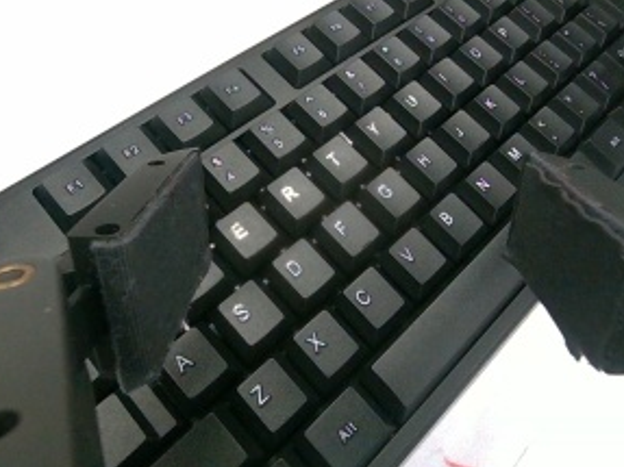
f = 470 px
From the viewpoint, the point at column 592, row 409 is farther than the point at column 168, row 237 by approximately 2 inches.
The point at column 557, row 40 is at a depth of 7 inches.
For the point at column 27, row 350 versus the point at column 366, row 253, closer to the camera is the point at column 27, row 350.
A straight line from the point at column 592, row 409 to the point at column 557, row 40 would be 5 inches long.
